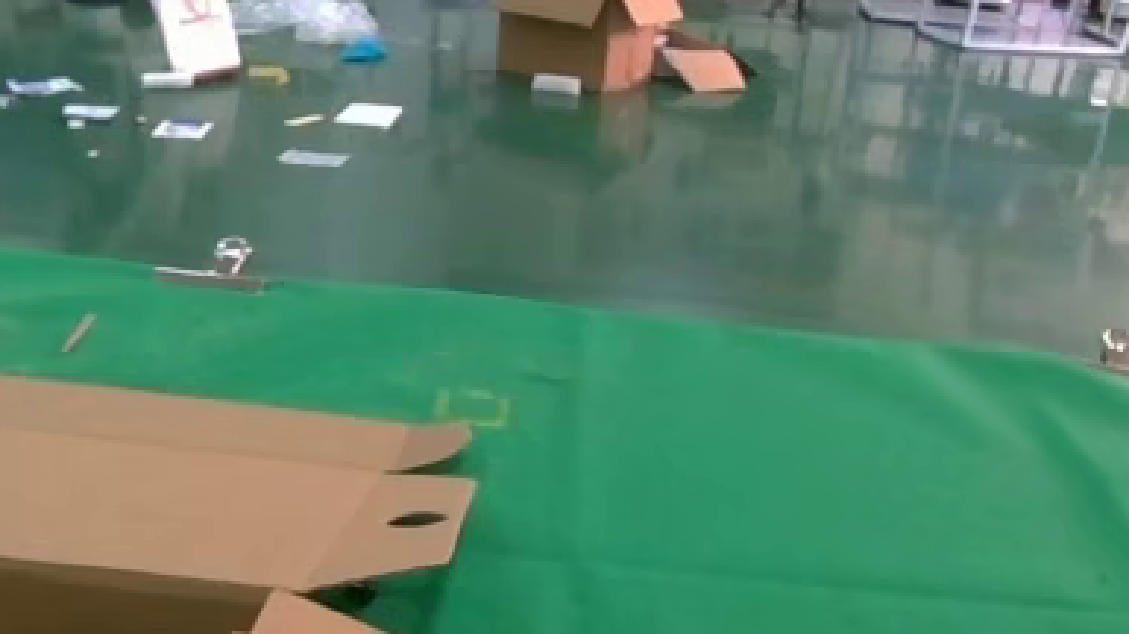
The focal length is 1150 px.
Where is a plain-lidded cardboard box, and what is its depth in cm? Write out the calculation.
Position in the image: (585, 27)
Edge pixels: (500, 24), (655, 37)
Apparent size = √((655 − 500)² + (37 − 24)²) = 156 px
Real size ≈ 52.9 cm
Depth = focal length × real size ÷ apparent size = 1150 × 52.9 ÷ 156 = 390.0 cm
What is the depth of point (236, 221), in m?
2.65
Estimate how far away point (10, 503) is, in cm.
45.5
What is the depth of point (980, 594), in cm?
51.1
